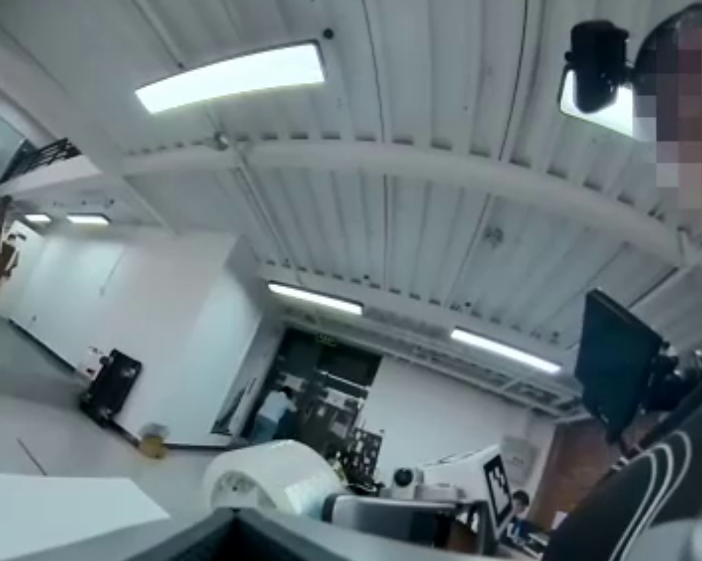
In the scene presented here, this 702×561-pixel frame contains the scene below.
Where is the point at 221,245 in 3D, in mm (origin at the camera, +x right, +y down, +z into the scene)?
(-1473, -464, 3362)

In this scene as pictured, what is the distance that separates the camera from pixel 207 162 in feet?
7.29

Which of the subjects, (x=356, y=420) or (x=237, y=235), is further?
(x=356, y=420)

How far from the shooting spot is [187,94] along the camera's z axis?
1449mm

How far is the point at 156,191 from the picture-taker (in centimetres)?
303.1

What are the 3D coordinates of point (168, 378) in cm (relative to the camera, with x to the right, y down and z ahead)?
(-186.5, 98.1, 258.1)

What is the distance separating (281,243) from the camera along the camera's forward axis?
3432 mm

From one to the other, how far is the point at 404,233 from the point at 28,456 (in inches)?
134.98

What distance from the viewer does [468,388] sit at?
4.35 m

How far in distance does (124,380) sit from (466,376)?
442.1 cm

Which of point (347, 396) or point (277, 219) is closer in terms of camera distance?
point (277, 219)

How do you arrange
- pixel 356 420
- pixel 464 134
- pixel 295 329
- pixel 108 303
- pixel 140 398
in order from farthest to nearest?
1. pixel 295 329
2. pixel 356 420
3. pixel 108 303
4. pixel 140 398
5. pixel 464 134

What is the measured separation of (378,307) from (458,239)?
4.359 feet

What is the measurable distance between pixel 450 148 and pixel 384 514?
82.69 inches

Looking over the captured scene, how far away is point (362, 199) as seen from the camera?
8.387ft

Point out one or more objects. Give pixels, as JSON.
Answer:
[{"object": "tape", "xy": [269, 476]}]

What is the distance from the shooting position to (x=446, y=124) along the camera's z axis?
5.904 feet

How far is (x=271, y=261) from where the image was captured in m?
3.97
